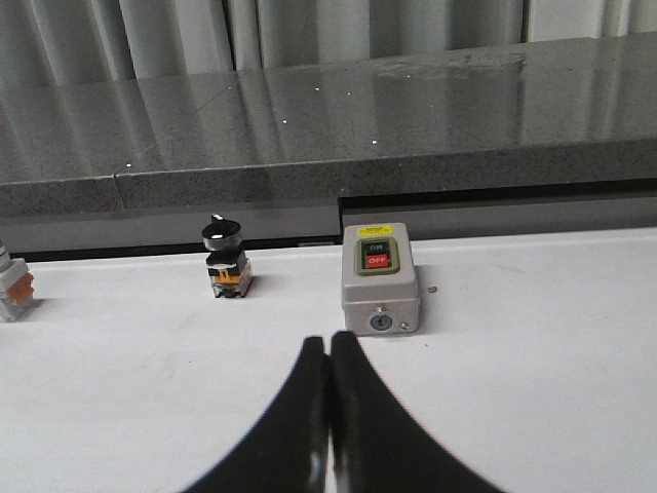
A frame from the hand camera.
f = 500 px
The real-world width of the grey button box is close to 6 cm.
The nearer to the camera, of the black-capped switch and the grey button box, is the grey button box.
